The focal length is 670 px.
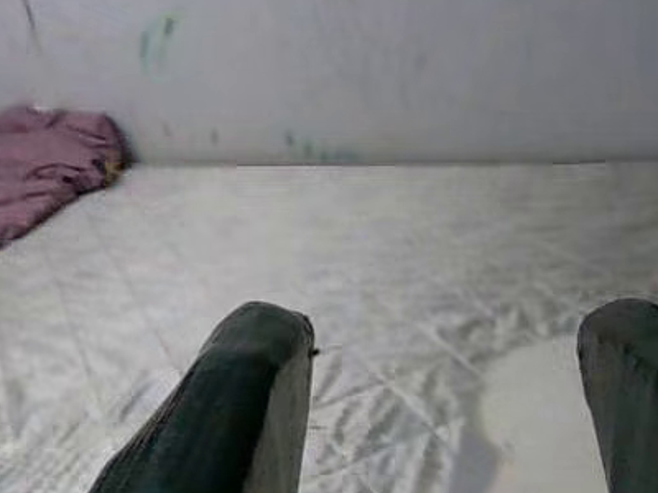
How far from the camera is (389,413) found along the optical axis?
0.69 m

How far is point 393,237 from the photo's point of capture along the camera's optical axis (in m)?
1.08

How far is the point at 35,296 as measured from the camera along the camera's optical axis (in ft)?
3.55

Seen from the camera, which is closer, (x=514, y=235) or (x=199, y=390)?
(x=199, y=390)

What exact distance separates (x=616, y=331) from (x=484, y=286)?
0.82 meters

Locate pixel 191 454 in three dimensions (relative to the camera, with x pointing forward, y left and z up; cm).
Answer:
(6.3, 1.3, -1.9)

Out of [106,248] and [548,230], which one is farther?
[106,248]

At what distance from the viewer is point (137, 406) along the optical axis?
2.543ft

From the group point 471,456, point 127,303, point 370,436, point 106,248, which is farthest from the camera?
point 106,248

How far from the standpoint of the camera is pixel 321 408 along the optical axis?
71.9 centimetres

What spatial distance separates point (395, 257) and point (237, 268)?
0.805ft

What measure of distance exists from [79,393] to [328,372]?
0.973 feet

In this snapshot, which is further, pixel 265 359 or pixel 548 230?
pixel 548 230

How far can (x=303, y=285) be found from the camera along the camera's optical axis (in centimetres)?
97.8

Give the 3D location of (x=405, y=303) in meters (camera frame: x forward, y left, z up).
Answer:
(0.886, -0.103, -0.076)

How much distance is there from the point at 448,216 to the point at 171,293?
18.14 inches

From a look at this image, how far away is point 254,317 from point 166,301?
3.058 feet

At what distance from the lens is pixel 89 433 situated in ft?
2.45

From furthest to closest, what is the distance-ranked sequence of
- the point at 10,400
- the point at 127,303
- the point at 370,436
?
the point at 127,303 → the point at 10,400 → the point at 370,436

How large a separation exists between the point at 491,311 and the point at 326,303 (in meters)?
0.22

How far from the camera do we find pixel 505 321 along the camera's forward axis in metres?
0.81

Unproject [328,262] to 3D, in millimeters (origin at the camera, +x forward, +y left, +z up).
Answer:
(1033, 0, -25)

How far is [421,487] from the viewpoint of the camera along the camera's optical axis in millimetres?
595
